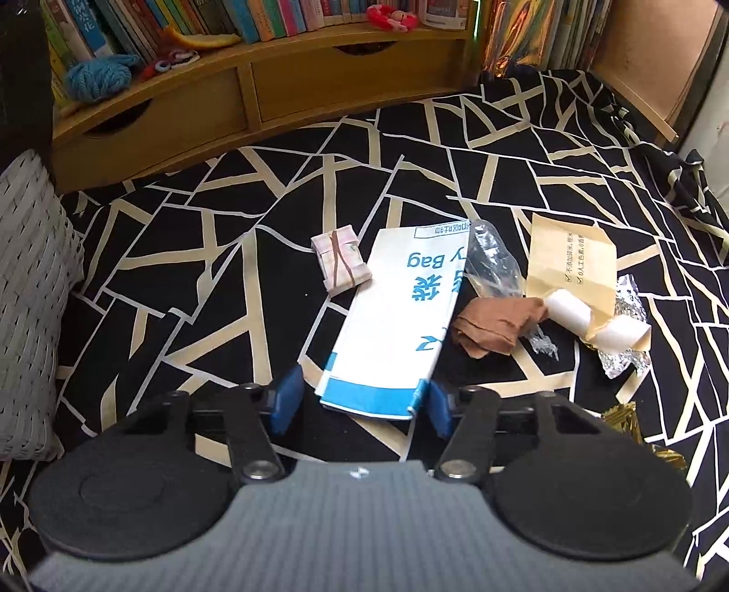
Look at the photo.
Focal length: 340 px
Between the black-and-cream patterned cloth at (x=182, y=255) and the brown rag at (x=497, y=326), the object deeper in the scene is the black-and-cream patterned cloth.
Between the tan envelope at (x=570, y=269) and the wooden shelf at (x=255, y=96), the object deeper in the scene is the wooden shelf.
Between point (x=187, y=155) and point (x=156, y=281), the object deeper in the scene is point (x=187, y=155).
